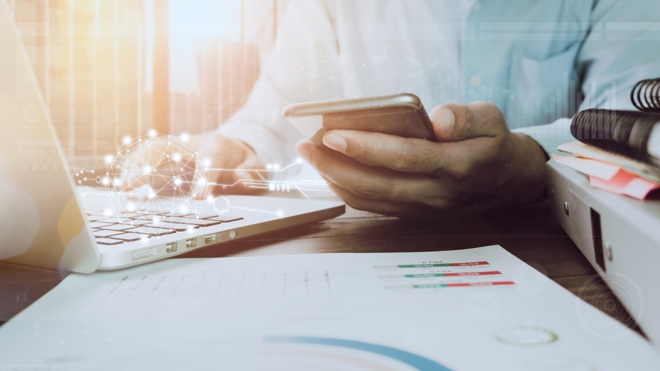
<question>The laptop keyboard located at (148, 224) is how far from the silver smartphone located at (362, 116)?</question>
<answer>About 7.7 in apart.</answer>
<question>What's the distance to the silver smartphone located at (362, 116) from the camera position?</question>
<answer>Approximately 15.4 in.</answer>
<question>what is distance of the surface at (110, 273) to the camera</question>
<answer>I'd say 13.8 in.</answer>
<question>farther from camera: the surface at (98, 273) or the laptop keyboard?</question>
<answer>The laptop keyboard is farther.</answer>
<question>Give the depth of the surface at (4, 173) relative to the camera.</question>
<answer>Close to 12.4 in.</answer>
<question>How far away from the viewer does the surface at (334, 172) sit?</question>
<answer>19.7 in.</answer>
